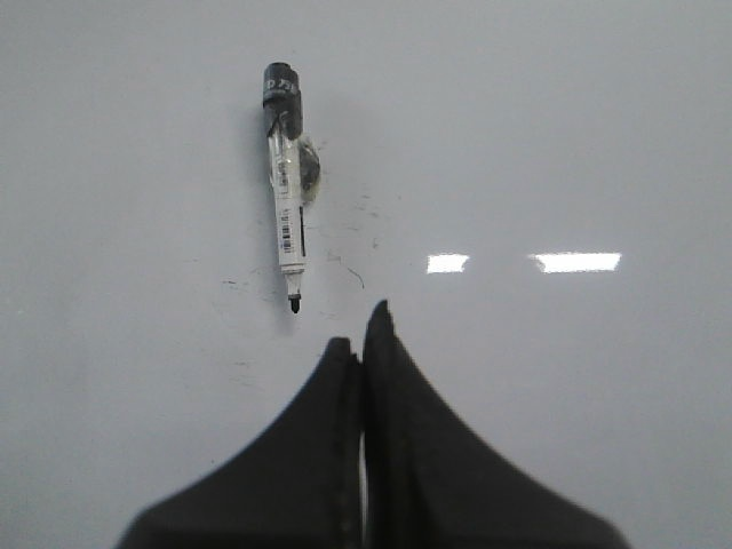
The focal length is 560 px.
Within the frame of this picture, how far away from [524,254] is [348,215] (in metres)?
0.105

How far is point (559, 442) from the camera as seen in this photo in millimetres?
312

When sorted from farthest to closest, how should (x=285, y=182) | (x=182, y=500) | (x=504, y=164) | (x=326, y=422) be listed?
(x=504, y=164) > (x=285, y=182) > (x=326, y=422) > (x=182, y=500)

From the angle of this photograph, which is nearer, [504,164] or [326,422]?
[326,422]

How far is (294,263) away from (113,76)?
16.6cm

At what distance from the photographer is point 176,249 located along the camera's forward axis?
1.086 ft

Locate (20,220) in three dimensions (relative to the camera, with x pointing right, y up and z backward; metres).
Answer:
(-0.206, 0.017, -0.336)

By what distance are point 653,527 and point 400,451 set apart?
0.300 m

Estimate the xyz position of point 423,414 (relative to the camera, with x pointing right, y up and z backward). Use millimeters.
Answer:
(9, -26, -88)

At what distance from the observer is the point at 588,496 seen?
309mm

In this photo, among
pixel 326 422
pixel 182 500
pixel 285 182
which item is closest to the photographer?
pixel 182 500

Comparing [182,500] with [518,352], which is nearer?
[182,500]

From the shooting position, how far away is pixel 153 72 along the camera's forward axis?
0.344m

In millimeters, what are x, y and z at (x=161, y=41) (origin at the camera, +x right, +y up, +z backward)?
(-125, 127, -346)

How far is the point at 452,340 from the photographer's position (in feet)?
1.045

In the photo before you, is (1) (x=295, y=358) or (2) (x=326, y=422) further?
(1) (x=295, y=358)

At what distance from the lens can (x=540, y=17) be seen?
1.119ft

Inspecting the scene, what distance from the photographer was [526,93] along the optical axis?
0.336 metres

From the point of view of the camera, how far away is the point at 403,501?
2.84 inches

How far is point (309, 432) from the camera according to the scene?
81 mm

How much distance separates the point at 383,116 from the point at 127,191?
0.159m

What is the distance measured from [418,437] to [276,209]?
241 millimetres

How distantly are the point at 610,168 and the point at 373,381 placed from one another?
272 millimetres
